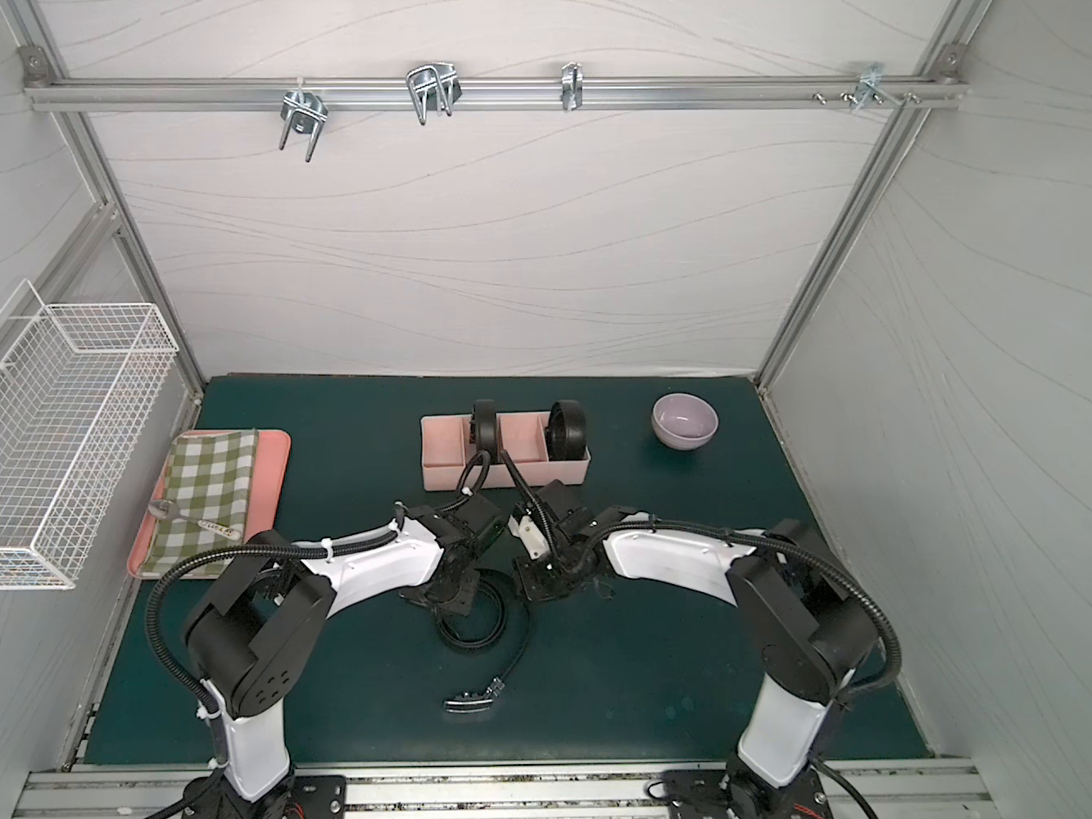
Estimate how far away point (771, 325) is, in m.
1.18
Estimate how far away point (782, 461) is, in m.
1.12
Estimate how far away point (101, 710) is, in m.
0.83
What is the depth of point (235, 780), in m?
0.62
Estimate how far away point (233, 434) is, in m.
1.13
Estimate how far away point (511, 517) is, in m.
0.92
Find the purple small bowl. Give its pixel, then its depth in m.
(680, 421), 1.138 m
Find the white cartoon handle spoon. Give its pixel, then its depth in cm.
(163, 509), 100.1 cm
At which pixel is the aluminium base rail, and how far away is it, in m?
(79, 807), 0.761 m
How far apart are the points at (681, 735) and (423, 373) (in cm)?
78.7
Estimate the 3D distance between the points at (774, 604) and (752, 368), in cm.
90.7
